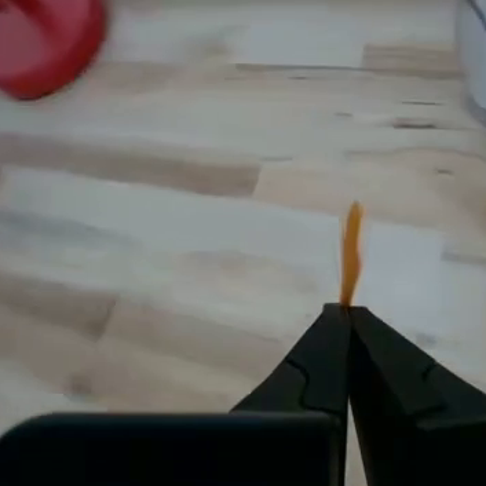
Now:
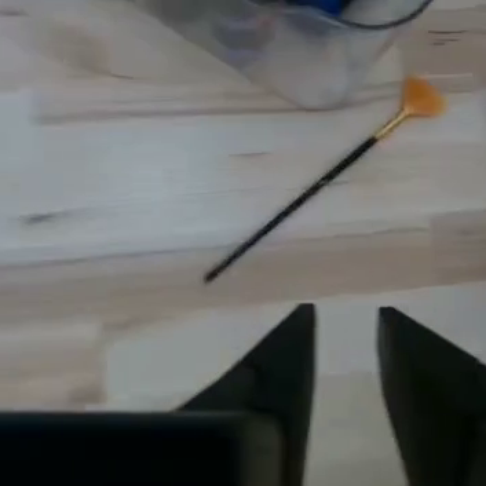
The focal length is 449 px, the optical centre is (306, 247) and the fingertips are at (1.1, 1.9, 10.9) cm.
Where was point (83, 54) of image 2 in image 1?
out of view
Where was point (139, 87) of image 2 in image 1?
out of view
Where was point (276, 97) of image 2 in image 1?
out of view
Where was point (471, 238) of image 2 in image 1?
out of view
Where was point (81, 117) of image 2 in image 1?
[482, 265]
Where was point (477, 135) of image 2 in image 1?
out of view
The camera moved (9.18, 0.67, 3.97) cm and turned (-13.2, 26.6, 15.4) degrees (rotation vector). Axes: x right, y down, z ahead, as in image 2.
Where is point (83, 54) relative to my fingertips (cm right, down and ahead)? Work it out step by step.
In image 1: out of view, so can't triangulate
Estimated depth ≈ 25.5 cm
Right of the camera ≈ -12.8 cm
Down from the camera ≈ -11.1 cm
Offset = (right, down, depth) − fingertips = (-12.8, -11.1, 25.5) − (1.1, 1.9, 10.9) = (-13.9, -13.0, 14.6) cm
Between the fingers? no
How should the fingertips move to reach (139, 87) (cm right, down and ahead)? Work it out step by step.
In image 1: out of view, so can't triangulate
Estimated depth ≈ 25.7 cm
Right of the camera = (x − centre x) × depth ÷ focal length = (139 − 306) × 25.7 ÷ 449 = -9.6 cm
Down from the camera = (y − centre y) × depth ÷ focal length = (87 − 247) × 25.7 ÷ 449 = -9.2 cm
Offset = (right, down, depth) − fingertips = (-9.6, -9.2, 25.7) − (1.1, 1.9, 10.9) = (-10.7, -11.1, 14.8) cm
Between the fingers? no
